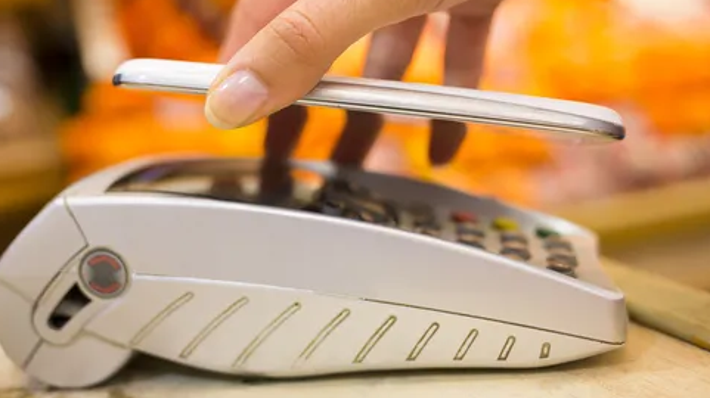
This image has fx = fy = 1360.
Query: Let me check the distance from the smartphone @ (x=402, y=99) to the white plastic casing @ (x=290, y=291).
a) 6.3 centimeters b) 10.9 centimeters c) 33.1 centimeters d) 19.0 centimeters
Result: a
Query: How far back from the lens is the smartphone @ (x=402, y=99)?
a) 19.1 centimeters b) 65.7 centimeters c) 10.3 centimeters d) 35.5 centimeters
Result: d
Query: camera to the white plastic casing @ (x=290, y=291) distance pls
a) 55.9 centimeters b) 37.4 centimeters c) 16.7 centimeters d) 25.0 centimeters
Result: b
